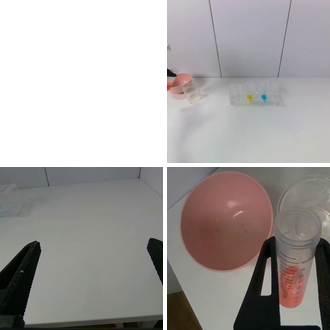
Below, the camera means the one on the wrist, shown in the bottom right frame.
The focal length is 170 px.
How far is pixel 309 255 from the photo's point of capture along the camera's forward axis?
0.11m

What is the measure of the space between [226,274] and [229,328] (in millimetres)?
103

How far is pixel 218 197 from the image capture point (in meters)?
0.31

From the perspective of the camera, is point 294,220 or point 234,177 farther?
point 234,177

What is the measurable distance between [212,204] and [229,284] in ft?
0.49

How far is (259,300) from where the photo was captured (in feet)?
0.26

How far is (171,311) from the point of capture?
4.602 ft

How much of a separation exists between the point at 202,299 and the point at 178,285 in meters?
0.60

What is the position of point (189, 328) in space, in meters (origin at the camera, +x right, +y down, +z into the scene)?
(-0.419, 0.584, 1.340)

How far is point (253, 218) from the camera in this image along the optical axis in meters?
0.32

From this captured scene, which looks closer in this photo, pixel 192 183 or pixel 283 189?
pixel 283 189

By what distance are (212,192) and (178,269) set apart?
7.28 inches

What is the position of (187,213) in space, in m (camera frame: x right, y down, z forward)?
(-0.095, -0.055, 0.295)

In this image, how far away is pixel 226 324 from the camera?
34.1 centimetres

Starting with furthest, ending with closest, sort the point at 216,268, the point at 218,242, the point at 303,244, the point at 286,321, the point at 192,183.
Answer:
the point at 192,183 → the point at 218,242 → the point at 286,321 → the point at 216,268 → the point at 303,244

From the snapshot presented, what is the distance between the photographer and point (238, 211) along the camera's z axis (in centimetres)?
32.7

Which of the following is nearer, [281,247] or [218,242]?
[281,247]

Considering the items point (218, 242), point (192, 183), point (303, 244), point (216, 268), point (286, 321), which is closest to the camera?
point (303, 244)

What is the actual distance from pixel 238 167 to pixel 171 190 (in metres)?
0.14

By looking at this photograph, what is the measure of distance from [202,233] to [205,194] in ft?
0.21

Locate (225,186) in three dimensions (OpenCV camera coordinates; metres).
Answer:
(-0.037, -0.102, 0.297)

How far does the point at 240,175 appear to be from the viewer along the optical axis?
26.4cm

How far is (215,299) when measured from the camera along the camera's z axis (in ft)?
1.16
